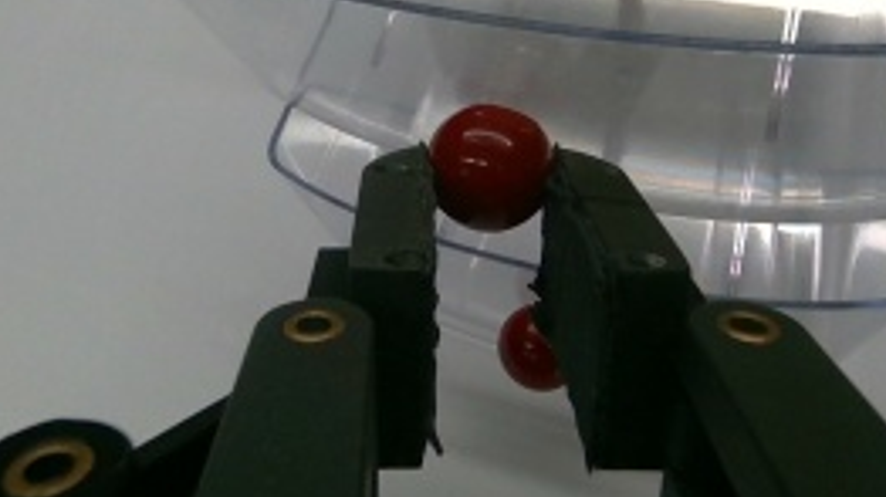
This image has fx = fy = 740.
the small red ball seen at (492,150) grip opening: 1.7 cm
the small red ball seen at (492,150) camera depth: 10.7 cm
